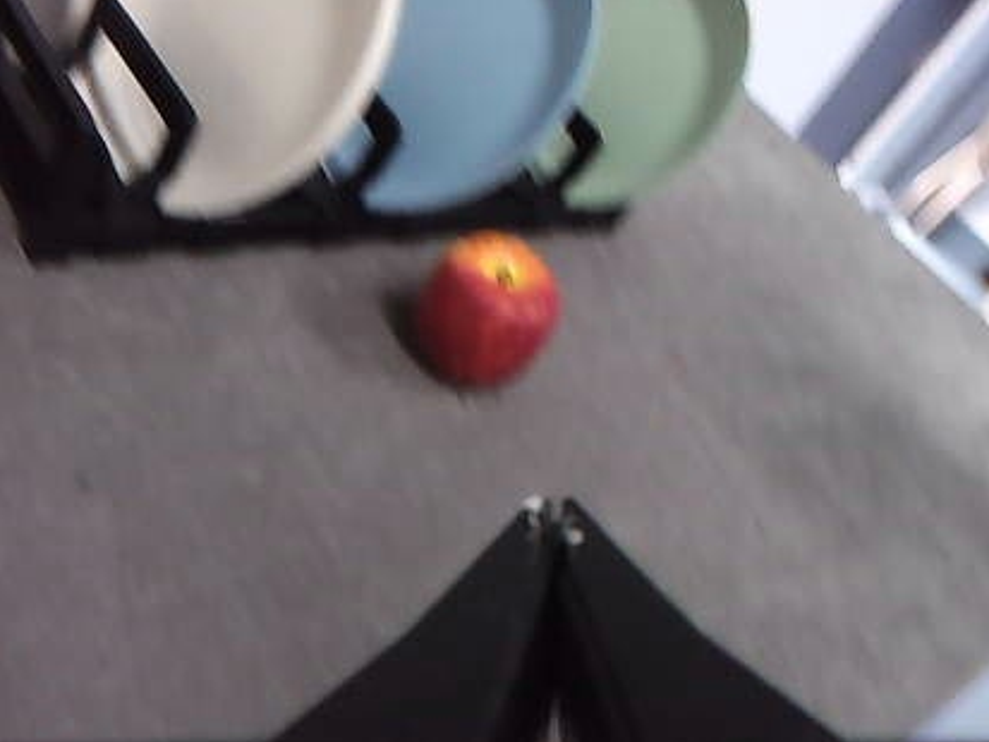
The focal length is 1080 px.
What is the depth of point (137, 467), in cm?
41.7
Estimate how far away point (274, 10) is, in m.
0.528
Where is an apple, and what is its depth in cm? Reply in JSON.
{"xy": [487, 305], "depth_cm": 51.0}
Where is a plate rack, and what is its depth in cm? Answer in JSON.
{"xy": [44, 137], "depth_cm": 48.5}
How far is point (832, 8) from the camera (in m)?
1.472
